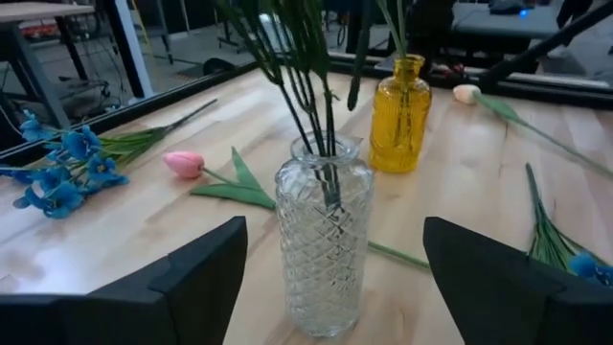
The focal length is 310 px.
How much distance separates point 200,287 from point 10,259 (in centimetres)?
31.9

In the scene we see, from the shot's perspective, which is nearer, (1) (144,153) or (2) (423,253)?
(2) (423,253)

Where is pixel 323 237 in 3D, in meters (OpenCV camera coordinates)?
(0.007, 0.032, 0.163)

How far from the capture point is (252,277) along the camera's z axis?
0.25 metres

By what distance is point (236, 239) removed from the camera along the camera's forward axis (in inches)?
3.62

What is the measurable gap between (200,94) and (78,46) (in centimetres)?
383.3

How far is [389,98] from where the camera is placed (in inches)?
13.34

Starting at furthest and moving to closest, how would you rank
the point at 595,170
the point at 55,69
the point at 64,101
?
the point at 55,69
the point at 64,101
the point at 595,170

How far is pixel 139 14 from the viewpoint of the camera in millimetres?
3760

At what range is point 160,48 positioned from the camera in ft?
14.26

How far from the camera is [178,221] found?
31.1 centimetres

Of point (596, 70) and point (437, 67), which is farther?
point (596, 70)

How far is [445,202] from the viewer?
1.078 feet

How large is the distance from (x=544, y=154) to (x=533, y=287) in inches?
17.27

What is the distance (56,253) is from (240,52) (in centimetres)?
465.1

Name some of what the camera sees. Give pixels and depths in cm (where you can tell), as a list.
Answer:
- pink tulip (182, 163): 35.8 cm
- clear glass vase (324, 249)
- yellow vase (398, 113): 34.3 cm

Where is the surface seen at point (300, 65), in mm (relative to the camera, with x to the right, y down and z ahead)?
(-4, -46, 131)

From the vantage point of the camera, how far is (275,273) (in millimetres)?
257
